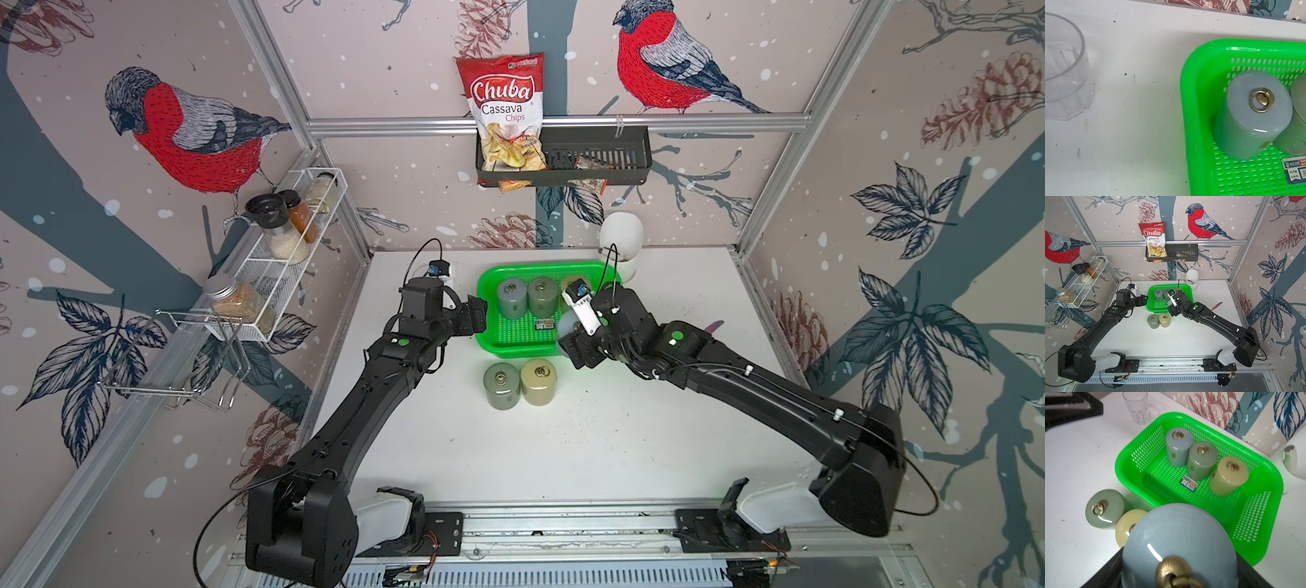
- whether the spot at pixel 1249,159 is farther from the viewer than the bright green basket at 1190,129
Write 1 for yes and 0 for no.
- 1
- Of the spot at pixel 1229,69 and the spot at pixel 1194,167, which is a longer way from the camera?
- The spot at pixel 1229,69
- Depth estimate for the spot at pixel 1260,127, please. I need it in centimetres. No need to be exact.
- About 24 cm
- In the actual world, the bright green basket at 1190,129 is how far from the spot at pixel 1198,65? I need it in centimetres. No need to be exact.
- About 7 cm
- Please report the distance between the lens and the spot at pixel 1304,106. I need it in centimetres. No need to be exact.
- About 25 cm
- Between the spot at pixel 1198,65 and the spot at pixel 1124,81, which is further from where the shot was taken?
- The spot at pixel 1124,81
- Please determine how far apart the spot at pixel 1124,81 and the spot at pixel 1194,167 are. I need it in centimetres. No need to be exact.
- About 19 cm
